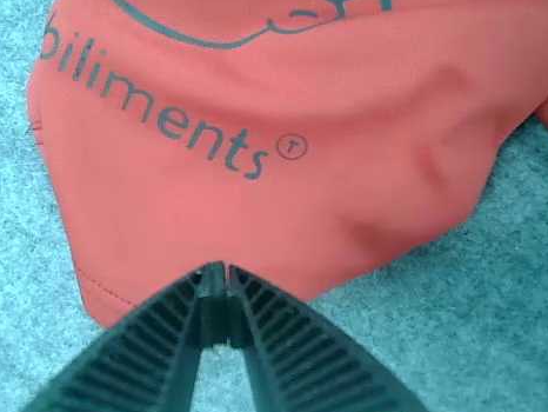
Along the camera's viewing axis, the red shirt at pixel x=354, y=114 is 6.8in out.
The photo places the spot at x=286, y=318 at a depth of 4.2in.
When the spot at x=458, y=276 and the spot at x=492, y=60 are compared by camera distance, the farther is the spot at x=458, y=276.
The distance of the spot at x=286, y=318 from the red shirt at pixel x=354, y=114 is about 3.5in.
